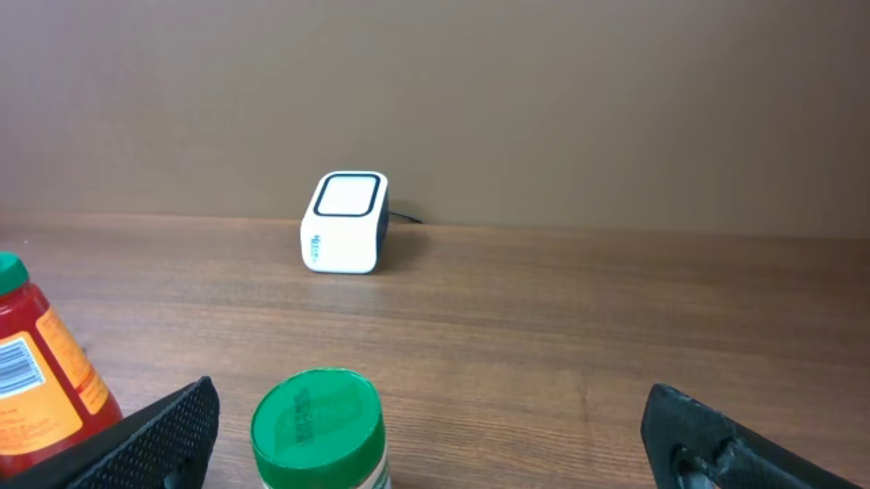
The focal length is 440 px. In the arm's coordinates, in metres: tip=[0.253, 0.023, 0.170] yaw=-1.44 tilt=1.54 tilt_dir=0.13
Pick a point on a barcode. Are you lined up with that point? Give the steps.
Barcode: at (29, 381)
Where the gripper would land, going straight down: below the image
Offset right in the image ≈ -0.220 m
Offset up in the image ≈ 0.111 m
Image right, in the arm's axes = (cos(yaw), sin(yaw)) = (cos(-1.44), sin(-1.44)) = (0.130, -0.991)
Image up, in the arm's axes = (-sin(yaw), cos(yaw)) = (0.991, 0.130)
Move = offset right · image right + offset up · image up = -0.220 · (0.130, -0.991) + 0.111 · (0.991, 0.130) = (0.081, 0.232) m
Goal = tip + move = (0.253, 0.023) + (0.081, 0.232) = (0.334, 0.255) m
Distance to move = √(0.081² + 0.232²) = 0.246 m
Lined up (within 0.02 m)? 0.246 ≥ 0.02, so no
